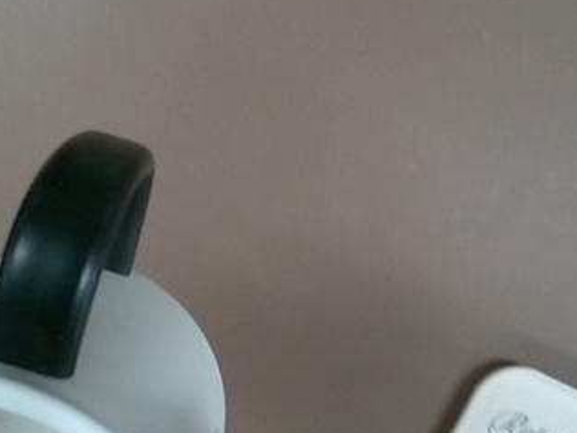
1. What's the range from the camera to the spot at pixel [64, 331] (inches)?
4.4 in
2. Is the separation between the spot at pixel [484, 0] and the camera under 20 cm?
no
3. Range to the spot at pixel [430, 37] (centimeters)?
48.9 cm
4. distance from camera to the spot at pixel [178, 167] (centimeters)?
47.3 cm
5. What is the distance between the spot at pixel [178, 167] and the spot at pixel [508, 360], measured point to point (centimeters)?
28.2 cm
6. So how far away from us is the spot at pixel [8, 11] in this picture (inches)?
17.5 in
